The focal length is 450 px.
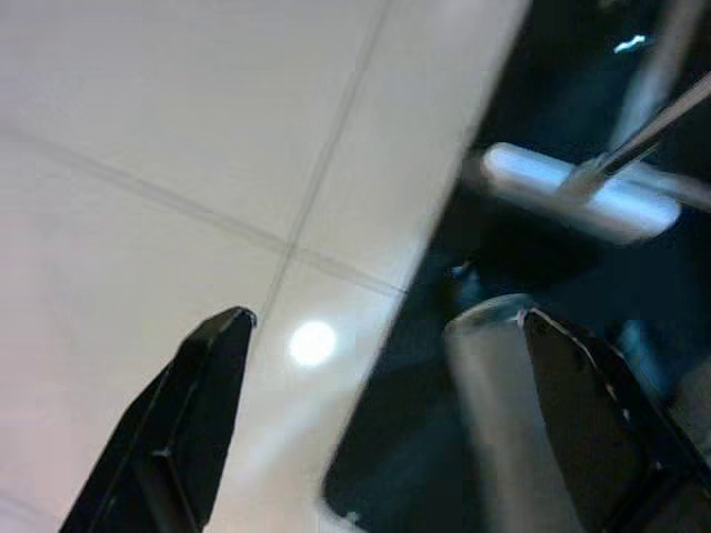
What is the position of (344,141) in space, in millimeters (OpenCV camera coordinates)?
(-15, -166, 593)

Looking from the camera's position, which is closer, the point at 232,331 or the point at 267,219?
the point at 232,331

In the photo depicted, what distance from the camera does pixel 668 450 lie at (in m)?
0.066

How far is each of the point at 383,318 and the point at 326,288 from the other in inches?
3.40

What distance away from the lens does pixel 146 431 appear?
0.225ft

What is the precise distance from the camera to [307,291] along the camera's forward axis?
1.980 ft

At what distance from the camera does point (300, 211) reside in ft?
1.980

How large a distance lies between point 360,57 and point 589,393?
59.0cm

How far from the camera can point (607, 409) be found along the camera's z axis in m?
0.076

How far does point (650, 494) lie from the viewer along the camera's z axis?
66 millimetres

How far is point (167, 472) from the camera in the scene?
0.067 m

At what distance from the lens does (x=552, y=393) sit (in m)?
0.098

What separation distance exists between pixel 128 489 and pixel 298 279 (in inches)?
21.43

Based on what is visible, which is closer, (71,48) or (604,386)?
(604,386)

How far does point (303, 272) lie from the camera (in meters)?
0.605

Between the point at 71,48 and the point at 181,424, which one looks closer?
the point at 181,424

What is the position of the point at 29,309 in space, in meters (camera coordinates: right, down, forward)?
(-0.519, 0.065, 0.713)

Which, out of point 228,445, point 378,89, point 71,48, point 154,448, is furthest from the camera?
point 71,48

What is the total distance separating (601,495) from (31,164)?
88.6 cm

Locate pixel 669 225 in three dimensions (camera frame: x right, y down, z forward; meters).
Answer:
(0.376, -0.051, 0.536)

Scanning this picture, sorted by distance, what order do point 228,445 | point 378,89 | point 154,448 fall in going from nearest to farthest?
1. point 154,448
2. point 228,445
3. point 378,89

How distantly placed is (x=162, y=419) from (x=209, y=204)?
0.597 metres
